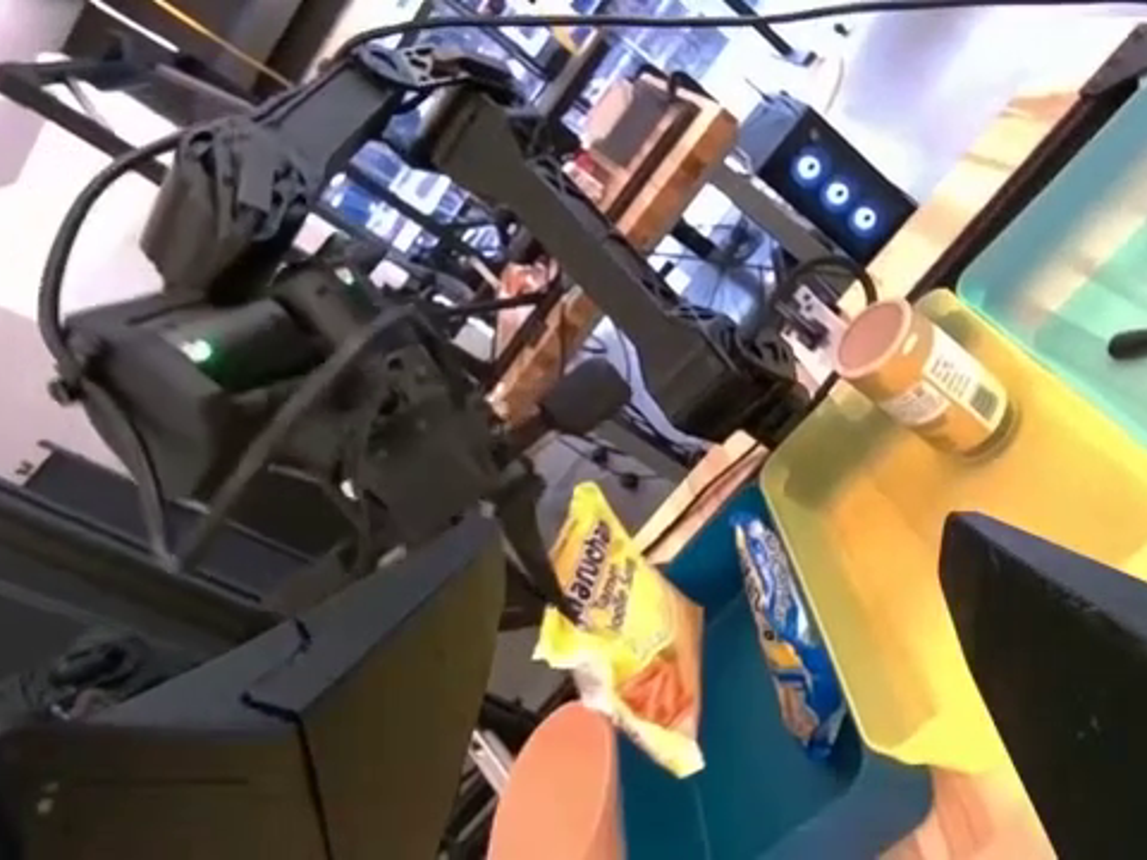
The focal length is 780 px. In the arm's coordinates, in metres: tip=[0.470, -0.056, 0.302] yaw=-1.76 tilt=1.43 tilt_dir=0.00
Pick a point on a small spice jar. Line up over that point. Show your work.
Small spice jar: at (899, 359)
Spot straight below the gripper: right of the picture
Gap right in the picture ≈ -0.040 m
Gap up in the picture ≈ 0.310 m
Picture right, in the arm's axes = (cos(yaw), sin(yaw)) = (cos(-1.76), sin(-1.76)) = (-0.188, -0.982)
Picture up, in the arm's axes = (-sin(yaw), cos(yaw)) = (0.982, -0.188)
Move = gap right × picture right + gap up × picture up = -0.040 × (-0.188, -0.982) + 0.310 × (0.982, -0.188) = (0.312, -0.019) m
New position = tip + move = (0.470, -0.056) + (0.312, -0.019) = (0.782, -0.075) m
Distance to move = √(0.312² + (-0.019)²) = 0.313 m
Lined up before moving (within 0.02 m)? 0.313 ≥ 0.02, so no
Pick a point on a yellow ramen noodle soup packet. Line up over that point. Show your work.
Yellow ramen noodle soup packet: at (629, 653)
Spot straight below the gripper: right of the picture
Gap right in the picture ≈ -0.205 m
Gap up in the picture ≈ 0.176 m
Picture right, in the arm's axes = (cos(yaw), sin(yaw)) = (cos(-1.76), sin(-1.76)) = (-0.188, -0.982)
Picture up, in the arm's axes = (-sin(yaw), cos(yaw)) = (0.982, -0.188)
Move = gap right × picture right + gap up × picture up = -0.205 × (-0.188, -0.982) + 0.176 × (0.982, -0.188) = (0.211, 0.168) m
New position = tip + move = (0.470, -0.056) + (0.211, 0.168) = (0.681, 0.112) m
Distance to move = √(0.211² + 0.168²) = 0.270 m
Lined up before moving (within 0.02 m)? 0.270 ≥ 0.02, so no
